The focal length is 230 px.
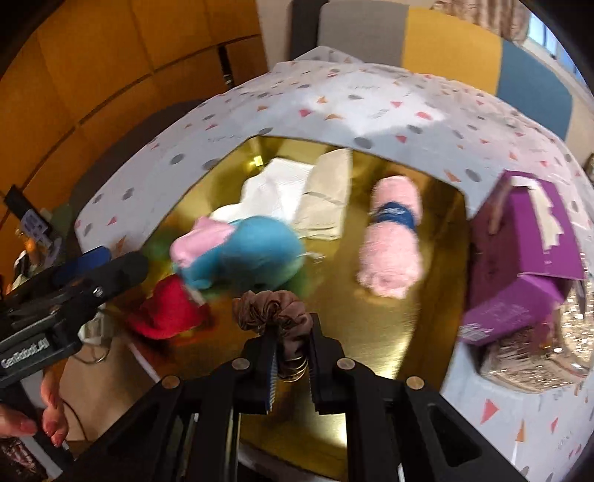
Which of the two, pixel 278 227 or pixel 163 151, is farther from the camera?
pixel 163 151

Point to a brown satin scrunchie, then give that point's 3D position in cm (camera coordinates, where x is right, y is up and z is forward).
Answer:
(275, 308), at (-0.8, -2.3, 10.6)

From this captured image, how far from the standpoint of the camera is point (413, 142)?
1.036ft

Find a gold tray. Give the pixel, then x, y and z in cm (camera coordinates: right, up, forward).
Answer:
[386,334], at (8.1, -6.5, 17.6)

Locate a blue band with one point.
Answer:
(395, 214)

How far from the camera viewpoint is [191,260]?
0.178 m

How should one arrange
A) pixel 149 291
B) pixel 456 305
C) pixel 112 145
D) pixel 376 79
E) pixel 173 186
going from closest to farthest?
1. pixel 456 305
2. pixel 149 291
3. pixel 173 186
4. pixel 376 79
5. pixel 112 145

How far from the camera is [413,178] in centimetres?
21.1

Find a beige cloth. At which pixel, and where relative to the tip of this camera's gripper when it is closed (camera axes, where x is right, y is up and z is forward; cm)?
(329, 197), offset (3.6, 9.8, 9.1)

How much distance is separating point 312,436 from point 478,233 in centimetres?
21.4

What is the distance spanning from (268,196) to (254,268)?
10.1 cm

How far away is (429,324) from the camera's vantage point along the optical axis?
0.173 meters

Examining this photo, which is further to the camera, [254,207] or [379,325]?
[254,207]

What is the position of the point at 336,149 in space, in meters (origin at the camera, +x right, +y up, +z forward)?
(0.051, 0.125, 0.235)

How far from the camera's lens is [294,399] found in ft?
0.519

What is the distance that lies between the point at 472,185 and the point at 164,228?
0.425 m

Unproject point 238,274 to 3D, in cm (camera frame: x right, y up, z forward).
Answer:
(-3.9, -1.1, 16.4)

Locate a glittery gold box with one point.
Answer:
(546, 352)

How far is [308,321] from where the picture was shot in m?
0.103

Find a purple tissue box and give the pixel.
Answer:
(520, 260)

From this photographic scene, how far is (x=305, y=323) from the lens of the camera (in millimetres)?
101

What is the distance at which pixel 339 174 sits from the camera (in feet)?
0.722

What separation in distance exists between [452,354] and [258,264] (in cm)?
14.9
